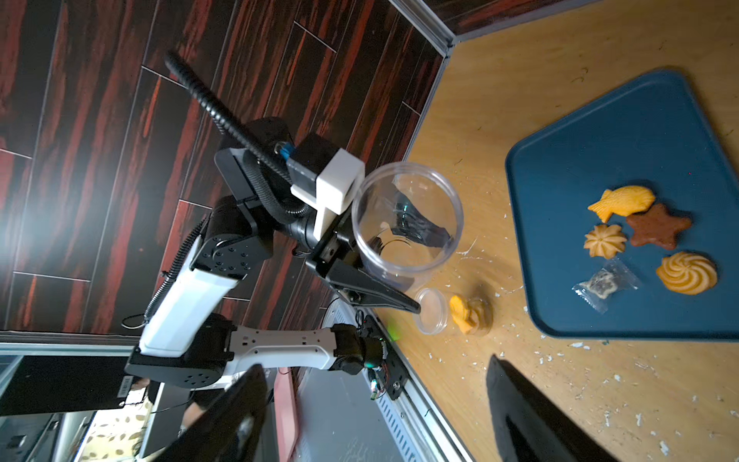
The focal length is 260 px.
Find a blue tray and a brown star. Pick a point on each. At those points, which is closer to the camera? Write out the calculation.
Blue tray: at (640, 137), depth ≈ 33.4 cm
Brown star: at (655, 225), depth ≈ 29.3 cm
Comparison: 29.3 < 33.4
Answer: brown star
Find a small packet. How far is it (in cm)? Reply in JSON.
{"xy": [614, 278], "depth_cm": 31.2}
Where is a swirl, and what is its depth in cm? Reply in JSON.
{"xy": [678, 278], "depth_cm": 27.4}
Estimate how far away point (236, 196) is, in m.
0.26
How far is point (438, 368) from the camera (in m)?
0.50
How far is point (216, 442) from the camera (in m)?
0.07
